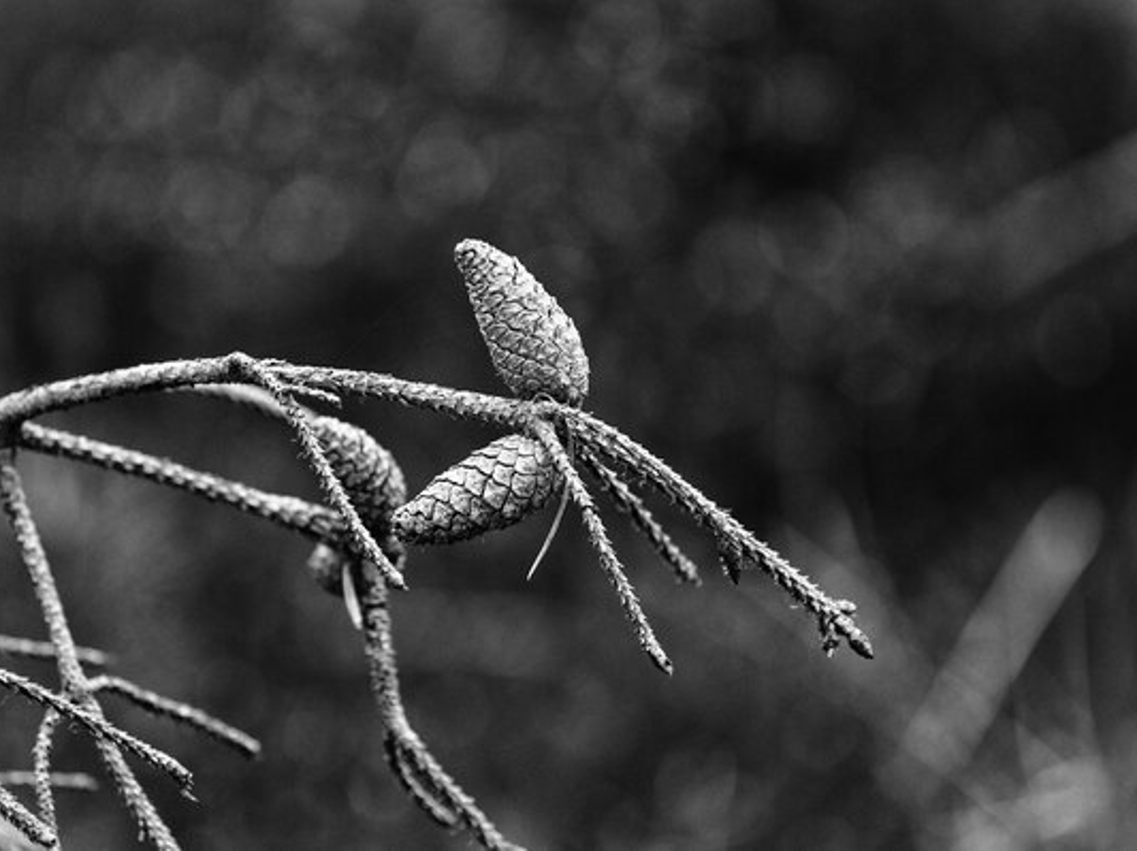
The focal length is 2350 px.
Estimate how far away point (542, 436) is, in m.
0.529
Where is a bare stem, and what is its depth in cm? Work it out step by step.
Position in the image: (722, 527)
Edge pixels: (564, 410), (873, 651)
Span in the image = sqrt((873 - 564)^2 + (651 - 410)^2) = 392 px
Actual span ≈ 8.6 cm
Depth = focal length * actual span / span in the image = 2350 * 8.6 / 392 = 51.6 cm
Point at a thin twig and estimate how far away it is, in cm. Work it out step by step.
Position in the image: (188, 480)
Edge pixels: (22, 429), (346, 532)
Span in the image = sqrt((346 - 22)^2 + (532 - 429)^2) = 340 px
Actual span ≈ 8.6 cm
Depth = focal length * actual span / span in the image = 2350 * 8.6 / 340 = 59.4 cm
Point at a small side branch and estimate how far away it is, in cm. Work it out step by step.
Position in the image: (602, 547)
Edge pixels: (540, 421), (666, 672)
Span in the image = sqrt((666 - 540)^2 + (672 - 421)^2) = 281 px
Actual span ≈ 6.1 cm
Depth = focal length * actual span / span in the image = 2350 * 6.1 / 281 = 51.0 cm
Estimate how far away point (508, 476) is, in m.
0.529
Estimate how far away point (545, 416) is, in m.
0.536
